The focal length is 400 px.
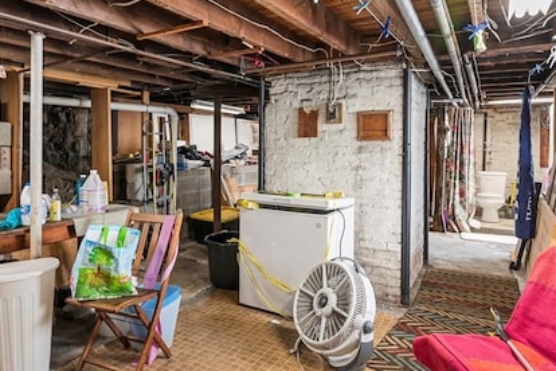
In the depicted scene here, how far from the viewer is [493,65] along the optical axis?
170 inches

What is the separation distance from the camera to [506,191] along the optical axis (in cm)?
887

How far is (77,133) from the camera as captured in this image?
18.3 feet

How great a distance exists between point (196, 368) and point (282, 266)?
1040 mm

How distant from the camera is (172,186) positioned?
544cm

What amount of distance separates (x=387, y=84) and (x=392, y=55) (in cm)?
35

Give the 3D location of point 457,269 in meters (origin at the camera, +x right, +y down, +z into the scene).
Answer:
(2.03, 0.94, 5.01)

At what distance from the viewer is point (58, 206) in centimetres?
267

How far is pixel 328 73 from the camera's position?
13.0 ft

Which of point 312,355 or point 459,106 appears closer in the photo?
point 312,355

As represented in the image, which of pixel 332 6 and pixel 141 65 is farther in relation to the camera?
pixel 141 65

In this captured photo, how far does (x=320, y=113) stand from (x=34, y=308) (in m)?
2.94

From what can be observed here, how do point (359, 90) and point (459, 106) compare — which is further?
point (459, 106)

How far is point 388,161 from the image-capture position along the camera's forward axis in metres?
3.74

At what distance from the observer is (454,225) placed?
7.20m

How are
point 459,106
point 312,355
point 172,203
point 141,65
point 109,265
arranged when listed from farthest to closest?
1. point 459,106
2. point 172,203
3. point 141,65
4. point 312,355
5. point 109,265

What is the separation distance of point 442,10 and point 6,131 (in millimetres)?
3600

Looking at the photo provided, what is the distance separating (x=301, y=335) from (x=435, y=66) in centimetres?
225

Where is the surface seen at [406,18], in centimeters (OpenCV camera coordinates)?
(66, -88, 209)

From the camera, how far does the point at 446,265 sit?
5.17 metres

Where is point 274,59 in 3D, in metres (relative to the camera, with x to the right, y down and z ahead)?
(-0.04, -1.25, 3.88)

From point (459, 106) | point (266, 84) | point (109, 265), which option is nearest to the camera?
point (109, 265)

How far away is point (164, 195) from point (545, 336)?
442cm
